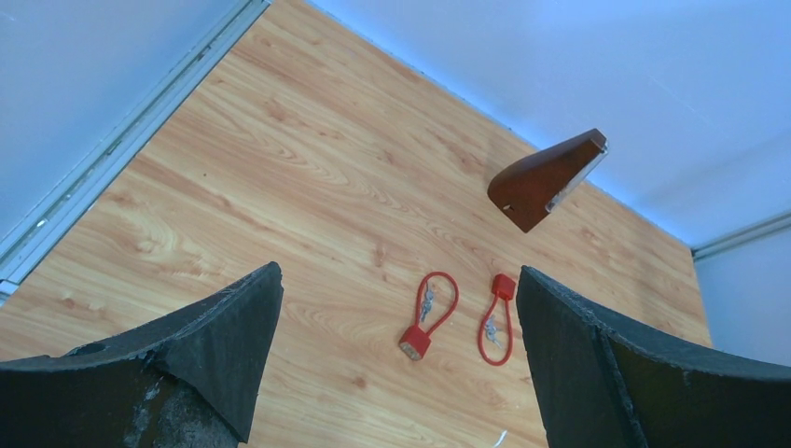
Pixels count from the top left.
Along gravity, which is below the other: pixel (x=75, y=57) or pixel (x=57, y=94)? Pixel (x=57, y=94) is lower.
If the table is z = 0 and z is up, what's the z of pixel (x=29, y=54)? Its height is 14.0 centimetres.
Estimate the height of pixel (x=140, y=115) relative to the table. Its height is 0.0 centimetres.
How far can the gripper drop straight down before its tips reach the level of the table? The drop is 34.8 centimetres.
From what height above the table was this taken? The camera is at 47.2 centimetres.
